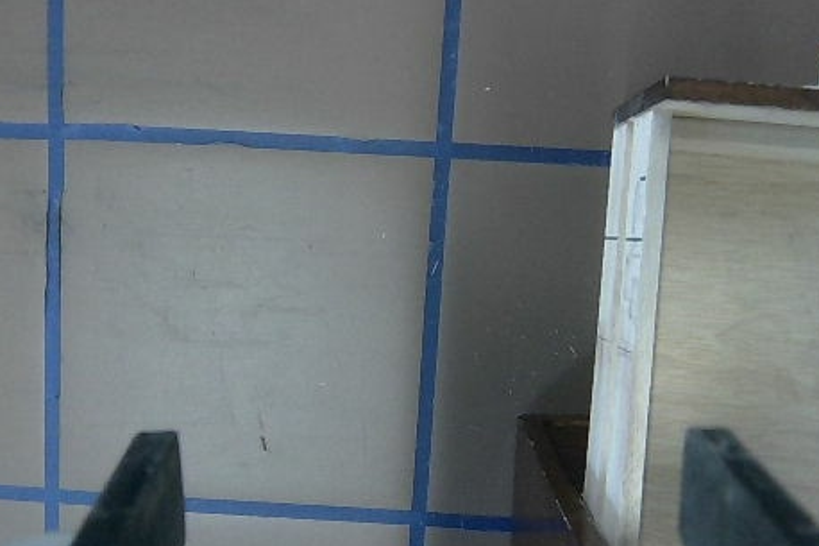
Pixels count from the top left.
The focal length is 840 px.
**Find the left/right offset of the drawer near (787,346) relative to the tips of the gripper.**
Something like 18.2 cm right.

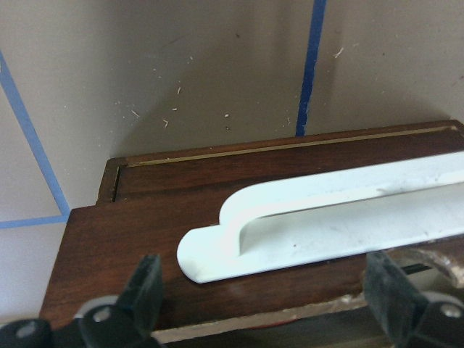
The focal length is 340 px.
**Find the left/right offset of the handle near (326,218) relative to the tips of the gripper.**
Something like 3.8 cm right.

